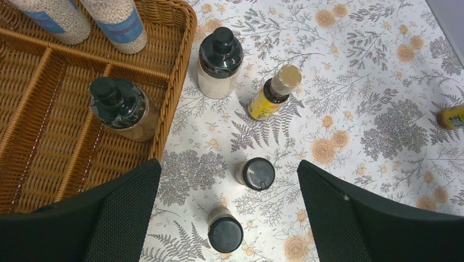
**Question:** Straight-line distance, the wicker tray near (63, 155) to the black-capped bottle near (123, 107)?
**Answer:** Straight line: 17.3cm.

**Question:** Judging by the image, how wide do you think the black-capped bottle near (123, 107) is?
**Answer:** Roughly 5.9cm.

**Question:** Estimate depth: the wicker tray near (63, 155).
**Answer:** I'd say 35.3cm.

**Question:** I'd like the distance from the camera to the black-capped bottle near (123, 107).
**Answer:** The black-capped bottle near (123, 107) sits about 26.3cm away.

